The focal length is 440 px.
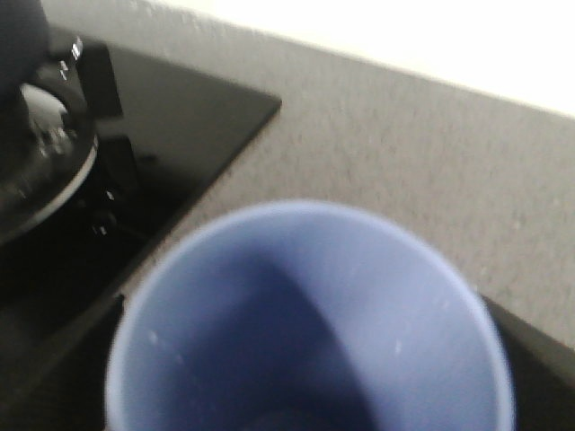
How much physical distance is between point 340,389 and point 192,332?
46mm

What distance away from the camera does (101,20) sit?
0.42 m

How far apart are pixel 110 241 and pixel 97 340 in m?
0.15

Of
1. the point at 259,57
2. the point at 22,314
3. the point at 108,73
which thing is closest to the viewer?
the point at 22,314

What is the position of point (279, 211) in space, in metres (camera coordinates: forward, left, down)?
(0.094, 0.002, 0.001)

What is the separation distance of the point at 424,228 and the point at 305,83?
6.57 inches

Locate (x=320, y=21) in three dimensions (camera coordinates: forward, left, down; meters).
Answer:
(0.396, -0.026, -0.165)

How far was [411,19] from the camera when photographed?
36.2 cm

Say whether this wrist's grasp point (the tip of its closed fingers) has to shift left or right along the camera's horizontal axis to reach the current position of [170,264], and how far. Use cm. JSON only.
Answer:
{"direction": "left", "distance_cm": 2.8}

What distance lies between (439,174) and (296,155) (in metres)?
0.10

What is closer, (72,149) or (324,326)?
(324,326)

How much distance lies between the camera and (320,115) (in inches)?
13.40

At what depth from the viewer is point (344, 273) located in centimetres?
10.7

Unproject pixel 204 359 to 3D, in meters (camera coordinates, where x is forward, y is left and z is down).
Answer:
(0.118, 0.023, 0.041)

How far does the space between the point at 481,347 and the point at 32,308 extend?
0.659 ft

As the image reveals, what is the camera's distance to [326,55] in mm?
400

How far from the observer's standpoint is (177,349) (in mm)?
108

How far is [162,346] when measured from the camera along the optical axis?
4.08 inches

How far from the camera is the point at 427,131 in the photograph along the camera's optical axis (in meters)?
0.33

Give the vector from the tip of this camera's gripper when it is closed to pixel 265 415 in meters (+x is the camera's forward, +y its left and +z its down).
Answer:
(0.035, 0.009, 0.040)

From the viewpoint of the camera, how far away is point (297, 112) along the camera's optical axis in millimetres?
340

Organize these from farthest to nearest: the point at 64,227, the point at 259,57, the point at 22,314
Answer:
the point at 259,57, the point at 64,227, the point at 22,314

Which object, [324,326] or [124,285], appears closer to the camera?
[324,326]

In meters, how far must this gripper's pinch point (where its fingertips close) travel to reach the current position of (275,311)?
0.007

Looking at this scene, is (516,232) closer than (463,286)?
No

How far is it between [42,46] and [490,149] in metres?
0.29

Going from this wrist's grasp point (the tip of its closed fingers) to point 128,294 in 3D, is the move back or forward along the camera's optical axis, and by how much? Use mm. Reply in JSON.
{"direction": "forward", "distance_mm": 105}
